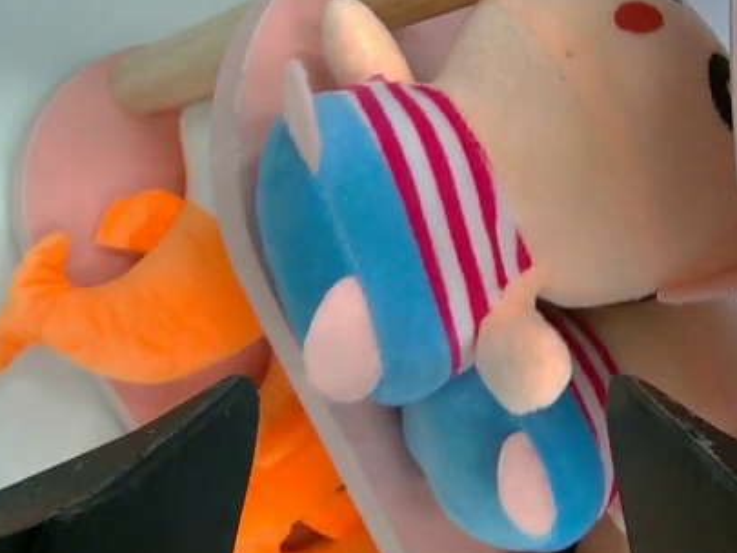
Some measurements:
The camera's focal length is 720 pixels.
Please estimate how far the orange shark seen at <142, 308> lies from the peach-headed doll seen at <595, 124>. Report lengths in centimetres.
The distance is about 22.9 cm.
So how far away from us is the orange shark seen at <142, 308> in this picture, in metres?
It's roughly 0.336 m from the lens.
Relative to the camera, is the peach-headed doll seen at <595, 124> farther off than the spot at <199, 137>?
no
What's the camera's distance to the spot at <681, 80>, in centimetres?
I'd estimate 18.0 cm.
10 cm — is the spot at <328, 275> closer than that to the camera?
no
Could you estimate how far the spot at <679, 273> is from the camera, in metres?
It's 0.189 m away.
